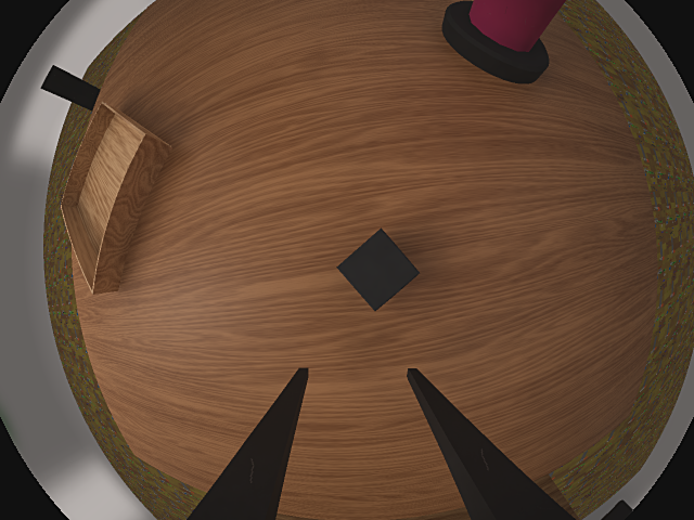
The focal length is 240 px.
1. what correction lines the end effector up with the cube? horizontal and vertical
[centimeters] Answer in JSON. Use signs: + is left and down.
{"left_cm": -0.7, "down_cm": -5.3}
2. Is the tray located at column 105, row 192 higher or lower than the gripper's aim point in the wrist camera, and by what distance, in centimeters? Answer in JSON. Positive means down.
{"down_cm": -12.5}
3. If you want to line up with the tray, is it a left or a right move? Answer in JSON.
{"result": "left"}
